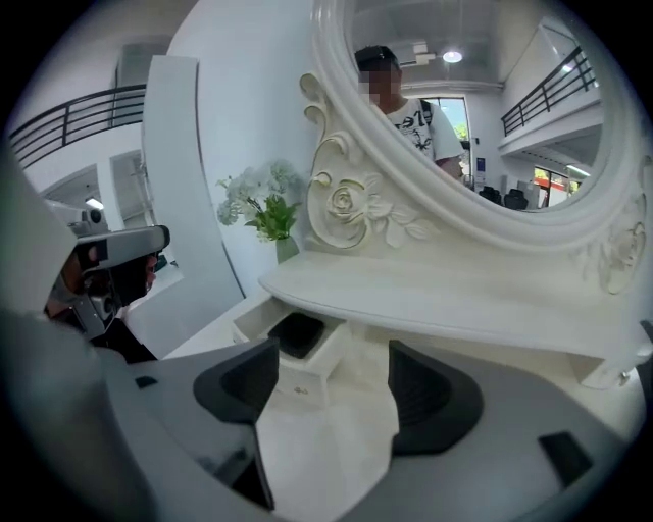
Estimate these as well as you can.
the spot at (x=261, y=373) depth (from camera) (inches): 2.6
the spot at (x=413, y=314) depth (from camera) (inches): 5.5
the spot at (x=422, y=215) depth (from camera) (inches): 7.3
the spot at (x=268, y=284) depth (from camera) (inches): 9.2
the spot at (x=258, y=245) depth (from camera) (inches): 21.2
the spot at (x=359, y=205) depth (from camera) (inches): 8.4
